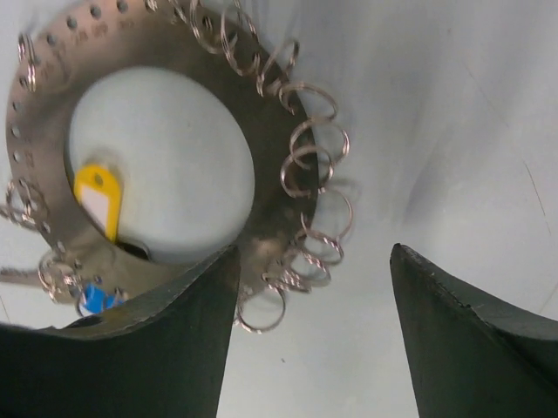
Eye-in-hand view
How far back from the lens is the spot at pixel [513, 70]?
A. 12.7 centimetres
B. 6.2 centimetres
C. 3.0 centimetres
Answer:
A
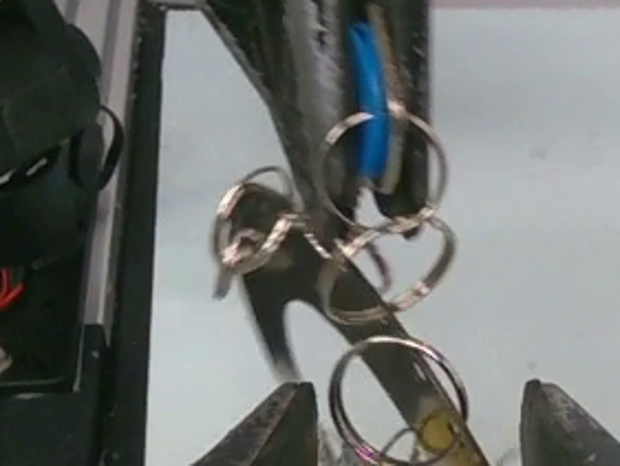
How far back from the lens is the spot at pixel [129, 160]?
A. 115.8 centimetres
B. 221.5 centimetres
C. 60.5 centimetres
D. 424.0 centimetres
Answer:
C
